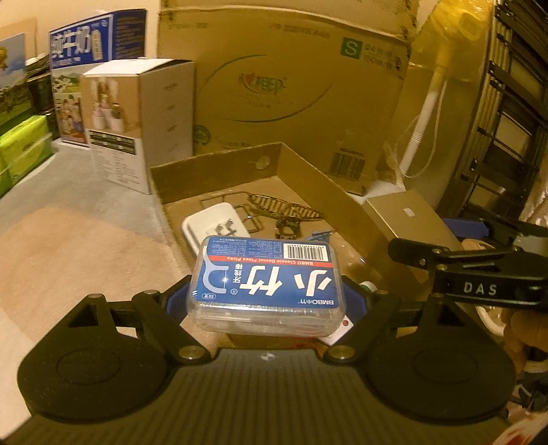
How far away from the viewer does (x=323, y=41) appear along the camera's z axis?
28.3 centimetres

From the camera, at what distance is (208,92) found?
0.37m

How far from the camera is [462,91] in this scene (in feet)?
2.13

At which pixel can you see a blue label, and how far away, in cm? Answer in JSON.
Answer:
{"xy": [267, 284], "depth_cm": 12.2}

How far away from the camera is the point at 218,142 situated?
42.7 centimetres

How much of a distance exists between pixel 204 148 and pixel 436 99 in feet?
2.39

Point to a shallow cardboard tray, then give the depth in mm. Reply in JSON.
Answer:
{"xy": [219, 157], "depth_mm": 341}

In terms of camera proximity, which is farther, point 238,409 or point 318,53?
point 318,53

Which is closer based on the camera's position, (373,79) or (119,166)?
(373,79)

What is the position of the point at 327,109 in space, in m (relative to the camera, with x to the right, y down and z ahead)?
(0.089, -0.159, 0.347)

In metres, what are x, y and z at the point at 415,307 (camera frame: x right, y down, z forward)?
(0.057, 0.035, 0.082)

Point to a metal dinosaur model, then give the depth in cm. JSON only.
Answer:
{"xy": [284, 208], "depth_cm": 36.5}

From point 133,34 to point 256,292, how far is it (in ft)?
1.52

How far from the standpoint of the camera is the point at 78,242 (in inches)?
10.35

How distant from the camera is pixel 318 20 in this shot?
26.6 cm

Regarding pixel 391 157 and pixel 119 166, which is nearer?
pixel 119 166

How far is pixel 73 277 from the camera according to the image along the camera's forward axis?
0.742 feet

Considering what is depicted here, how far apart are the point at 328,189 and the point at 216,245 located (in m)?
0.23

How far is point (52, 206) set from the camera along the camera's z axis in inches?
11.71

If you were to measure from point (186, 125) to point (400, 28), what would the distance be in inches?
14.32
